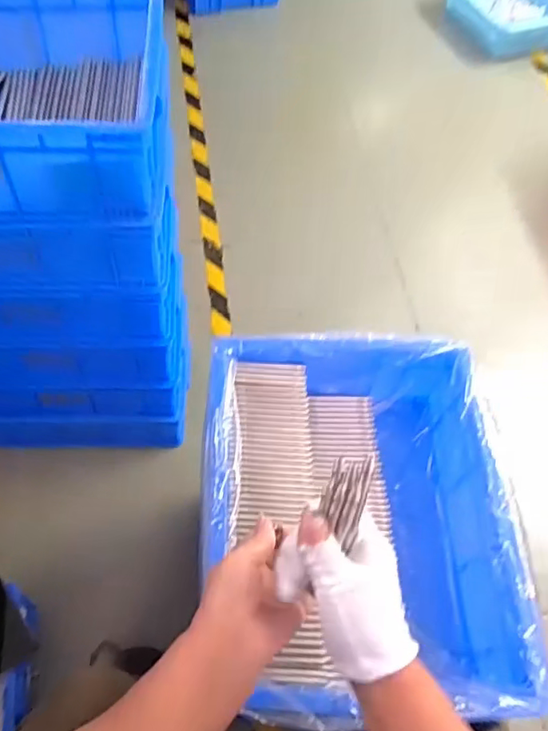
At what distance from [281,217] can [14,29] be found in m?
0.780

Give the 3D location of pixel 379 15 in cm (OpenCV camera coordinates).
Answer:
(31.1, -108.2, 204.0)

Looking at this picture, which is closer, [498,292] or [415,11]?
[498,292]

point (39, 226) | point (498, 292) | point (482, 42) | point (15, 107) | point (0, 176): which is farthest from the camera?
point (482, 42)

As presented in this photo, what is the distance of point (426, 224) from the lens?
148.6 cm

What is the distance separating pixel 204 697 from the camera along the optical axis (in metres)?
0.333

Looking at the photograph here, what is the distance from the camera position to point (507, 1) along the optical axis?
76.58 inches

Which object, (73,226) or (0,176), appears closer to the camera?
(0,176)

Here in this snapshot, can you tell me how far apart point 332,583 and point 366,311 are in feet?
3.265

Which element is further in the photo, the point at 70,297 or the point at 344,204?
the point at 344,204

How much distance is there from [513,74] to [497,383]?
3.147ft

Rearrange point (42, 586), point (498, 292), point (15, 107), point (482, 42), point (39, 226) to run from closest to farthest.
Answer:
point (39, 226), point (15, 107), point (42, 586), point (498, 292), point (482, 42)

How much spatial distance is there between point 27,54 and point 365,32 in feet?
4.983

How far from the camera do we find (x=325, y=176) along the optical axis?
165.7 centimetres

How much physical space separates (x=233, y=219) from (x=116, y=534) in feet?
2.724

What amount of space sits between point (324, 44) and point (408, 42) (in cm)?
25.9

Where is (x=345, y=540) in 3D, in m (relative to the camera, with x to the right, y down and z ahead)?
(0.047, 0.117, 0.355)

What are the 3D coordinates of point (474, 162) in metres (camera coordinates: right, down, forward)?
(0.551, -0.547, 1.768)

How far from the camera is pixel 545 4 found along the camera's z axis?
190.5cm

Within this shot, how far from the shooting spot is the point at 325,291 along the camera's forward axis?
1.302 metres

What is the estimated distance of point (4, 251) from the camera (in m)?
0.673

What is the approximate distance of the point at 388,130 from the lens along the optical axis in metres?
1.826

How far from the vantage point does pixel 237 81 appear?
5.894 ft
